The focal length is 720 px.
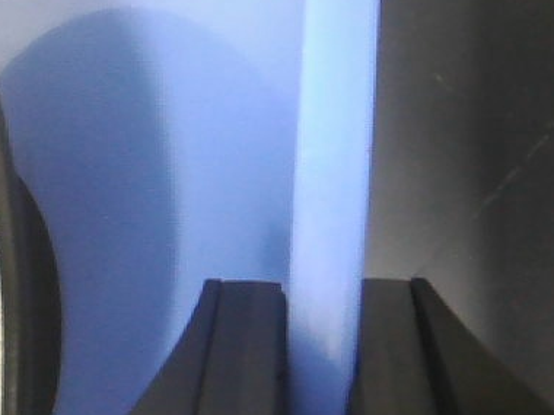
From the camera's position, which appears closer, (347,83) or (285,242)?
(347,83)

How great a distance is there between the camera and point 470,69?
30.9cm

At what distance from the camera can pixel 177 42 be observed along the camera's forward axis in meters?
0.191

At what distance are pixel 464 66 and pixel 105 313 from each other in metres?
0.191

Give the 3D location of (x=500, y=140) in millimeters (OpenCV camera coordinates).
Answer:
(95, -28, 300)

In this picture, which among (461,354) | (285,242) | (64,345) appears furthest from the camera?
(64,345)

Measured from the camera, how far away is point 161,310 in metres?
0.194

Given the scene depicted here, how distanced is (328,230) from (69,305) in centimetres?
13.0

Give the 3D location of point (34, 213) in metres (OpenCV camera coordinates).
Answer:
(-0.071, 0.001, 0.219)

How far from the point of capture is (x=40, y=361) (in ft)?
0.643

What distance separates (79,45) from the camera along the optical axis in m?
0.213

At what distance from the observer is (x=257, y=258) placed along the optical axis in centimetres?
17.9

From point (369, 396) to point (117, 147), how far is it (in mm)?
140

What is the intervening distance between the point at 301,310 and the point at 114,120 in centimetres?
12.6

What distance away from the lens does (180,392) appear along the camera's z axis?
0.274 ft

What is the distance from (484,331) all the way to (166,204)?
16.0 cm

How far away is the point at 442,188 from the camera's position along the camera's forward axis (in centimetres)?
30.7

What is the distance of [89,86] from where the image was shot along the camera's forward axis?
0.694ft

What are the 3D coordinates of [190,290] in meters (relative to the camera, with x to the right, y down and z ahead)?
(-0.022, 0.021, 0.191)

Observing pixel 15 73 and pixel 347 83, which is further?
pixel 15 73

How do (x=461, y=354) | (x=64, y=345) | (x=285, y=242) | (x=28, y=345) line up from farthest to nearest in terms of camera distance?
(x=64, y=345) → (x=285, y=242) → (x=28, y=345) → (x=461, y=354)

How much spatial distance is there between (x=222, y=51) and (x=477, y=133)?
15.8 centimetres

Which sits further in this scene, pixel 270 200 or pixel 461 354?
pixel 270 200
